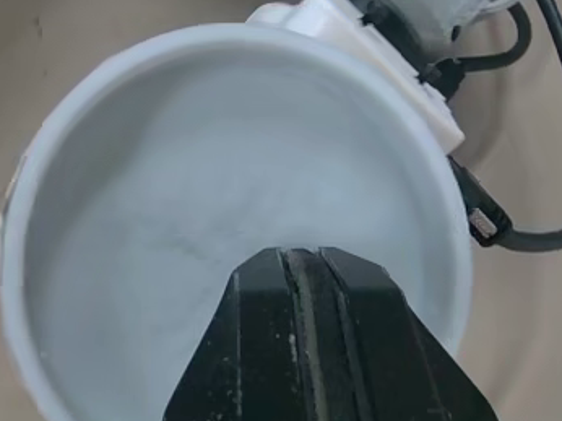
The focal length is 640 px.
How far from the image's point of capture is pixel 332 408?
62 millimetres

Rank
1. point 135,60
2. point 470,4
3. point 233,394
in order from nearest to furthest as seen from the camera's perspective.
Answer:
point 233,394 → point 135,60 → point 470,4

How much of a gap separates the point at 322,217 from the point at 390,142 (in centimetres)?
1.7

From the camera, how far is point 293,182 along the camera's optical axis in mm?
106

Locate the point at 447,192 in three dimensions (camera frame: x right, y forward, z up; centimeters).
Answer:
(2.6, 10.0, 0.3)

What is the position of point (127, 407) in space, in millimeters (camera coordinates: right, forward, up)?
(-24, 96, -30)

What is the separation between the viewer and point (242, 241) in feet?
0.35

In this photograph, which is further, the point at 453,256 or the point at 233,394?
the point at 453,256

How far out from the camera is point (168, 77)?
0.308 feet

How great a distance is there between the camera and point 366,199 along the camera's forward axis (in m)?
0.11

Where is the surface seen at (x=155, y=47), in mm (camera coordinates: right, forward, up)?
(-18, 90, 23)

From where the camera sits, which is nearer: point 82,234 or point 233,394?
point 233,394

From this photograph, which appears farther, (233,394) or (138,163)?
(138,163)

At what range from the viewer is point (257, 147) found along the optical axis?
0.341 ft

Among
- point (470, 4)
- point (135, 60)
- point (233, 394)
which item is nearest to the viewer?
point (233, 394)

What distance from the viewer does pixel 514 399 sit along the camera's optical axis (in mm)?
263

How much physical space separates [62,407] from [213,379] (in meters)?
0.04

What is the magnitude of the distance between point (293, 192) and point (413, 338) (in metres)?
0.04

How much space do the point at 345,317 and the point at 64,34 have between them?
0.610 feet

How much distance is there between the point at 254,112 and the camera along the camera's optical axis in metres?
0.10

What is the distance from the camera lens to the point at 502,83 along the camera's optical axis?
278 millimetres

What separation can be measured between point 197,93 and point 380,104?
0.03m
